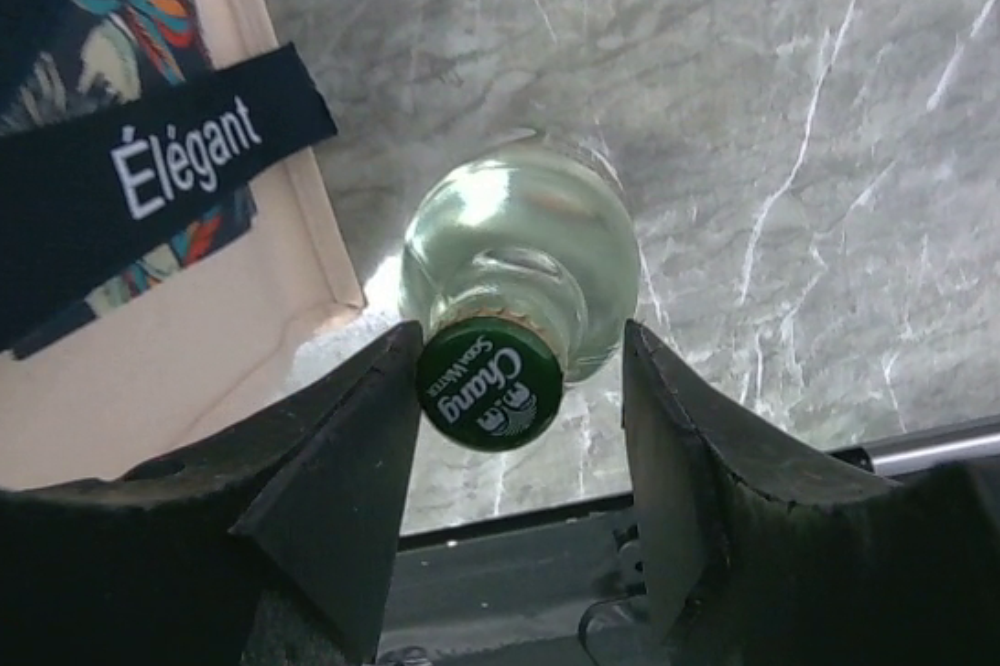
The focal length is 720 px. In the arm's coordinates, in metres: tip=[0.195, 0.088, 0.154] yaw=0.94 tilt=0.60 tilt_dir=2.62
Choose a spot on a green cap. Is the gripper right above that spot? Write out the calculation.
Green cap: at (488, 374)
Spot straight below the gripper: (519, 341)
Gap right in the picture ≈ -0.003 m
Gap up in the picture ≈ 0.003 m
Picture right, in the arm's axes = (cos(yaw), sin(yaw)) = (cos(0.94), sin(0.94)) = (0.590, 0.808)
Picture up, in the arm's axes = (-sin(yaw), cos(yaw)) = (-0.808, 0.590)
Move = gap right × picture right + gap up × picture up = -0.003 × (0.590, 0.808) + 0.003 × (-0.808, 0.590) = (-0.004, -0.001) m
Goal = tip + move = (0.195, 0.088) + (-0.004, -0.001) = (0.191, 0.087) m
Distance to move = √((-0.004)² + (-0.001)²) = 0.004 m
Lined up (within 0.02 m)? 0.004 < 0.02, so yes
